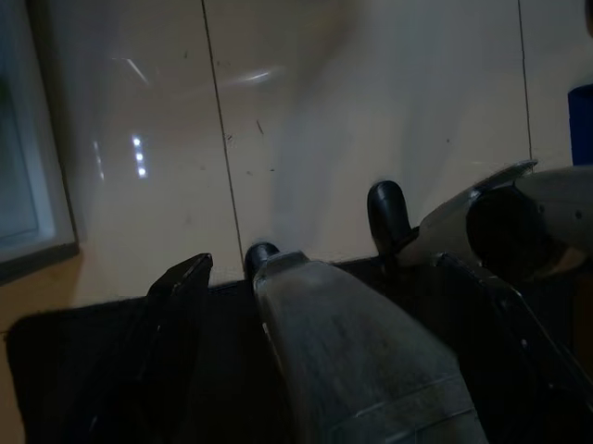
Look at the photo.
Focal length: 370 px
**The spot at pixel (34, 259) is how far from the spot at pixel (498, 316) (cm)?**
Approximately 50.3 cm.

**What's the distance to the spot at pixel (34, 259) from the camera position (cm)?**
Approximately 43.5 cm.

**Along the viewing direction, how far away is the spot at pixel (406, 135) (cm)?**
Approximately 62.1 cm.

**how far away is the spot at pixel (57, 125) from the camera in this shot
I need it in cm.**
Approximately 52.3 cm.

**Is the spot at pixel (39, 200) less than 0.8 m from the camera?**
Yes.

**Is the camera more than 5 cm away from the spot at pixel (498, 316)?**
Yes.

